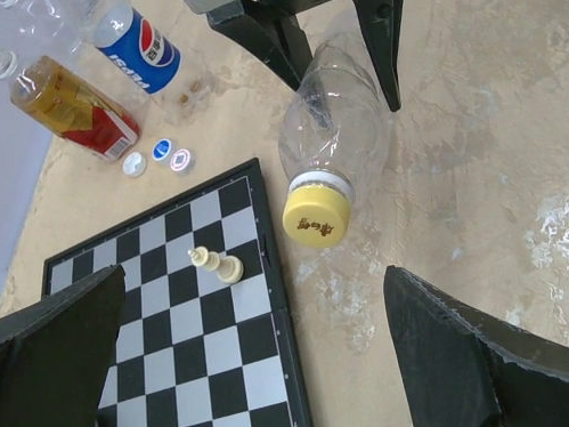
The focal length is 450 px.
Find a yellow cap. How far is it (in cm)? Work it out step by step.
Position in the image: (317, 212)
Edge pixels: (285, 208), (347, 223)
Size in the image = √((347 - 285)² + (223 - 208)²) = 64 px
Physical size ≈ 2.8 cm
Distance = focal length × physical size / size in the image = 450 × 2.8 / 64 = 19.7 cm
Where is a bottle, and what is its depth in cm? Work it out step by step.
Position in the image: (334, 130)
Edge pixels: (284, 116), (382, 165)
Size in the image = √((382 - 284)² + (165 - 116)²) = 110 px
Physical size ≈ 5.7 cm
Distance = focal length × physical size / size in the image = 450 × 5.7 / 110 = 23.3 cm
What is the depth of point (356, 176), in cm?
21.3
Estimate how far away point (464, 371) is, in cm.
8.7
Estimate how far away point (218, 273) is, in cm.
40.0
